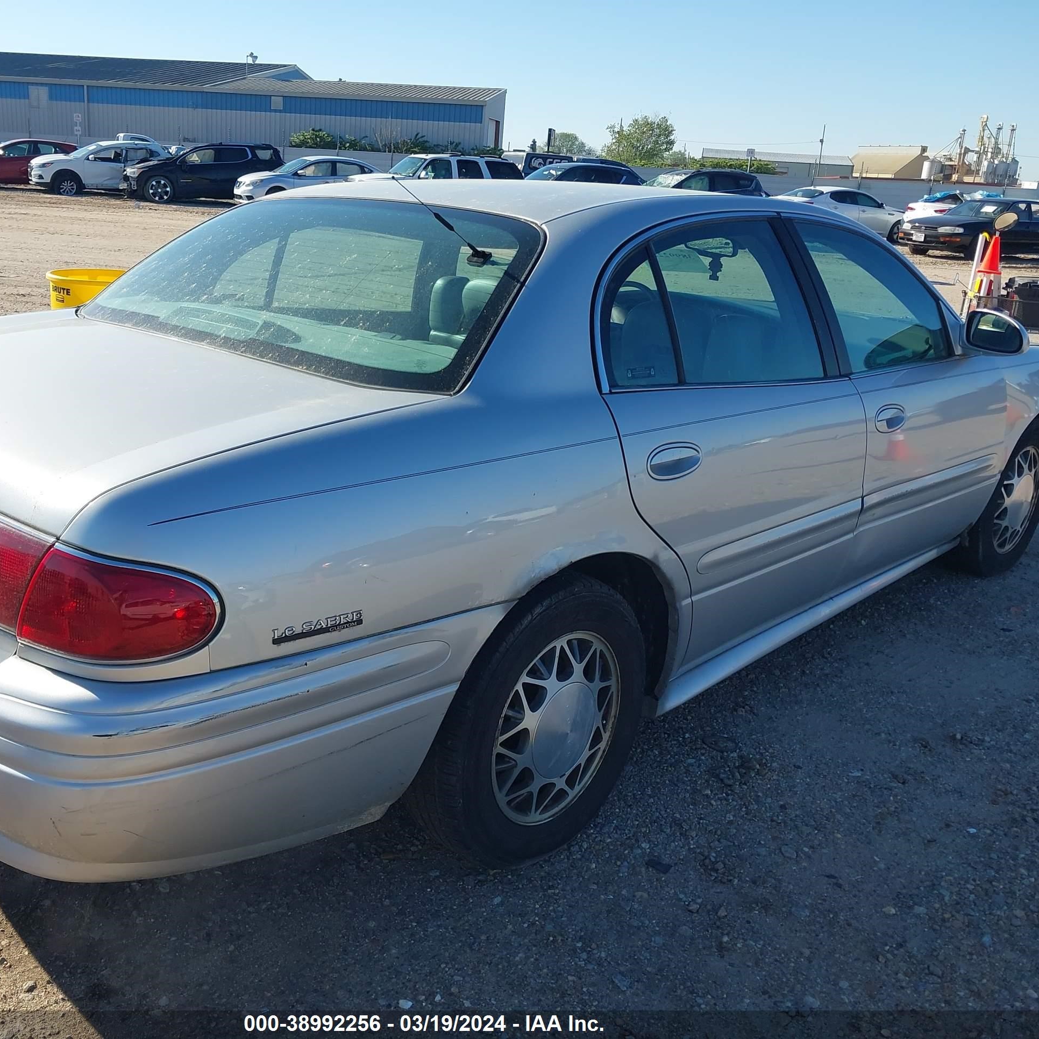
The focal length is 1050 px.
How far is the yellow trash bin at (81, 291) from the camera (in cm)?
513.7
